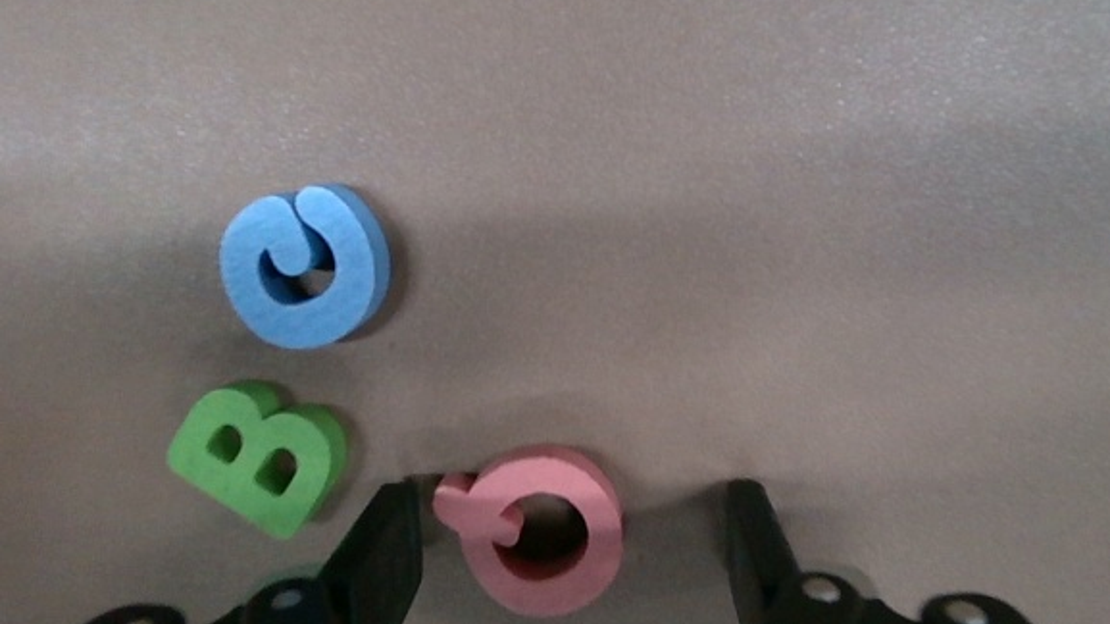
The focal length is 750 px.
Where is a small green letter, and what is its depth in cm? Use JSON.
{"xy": [272, 463], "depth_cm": 15.0}
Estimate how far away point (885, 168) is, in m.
0.144
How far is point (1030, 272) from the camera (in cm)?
14.4
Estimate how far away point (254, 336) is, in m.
0.154
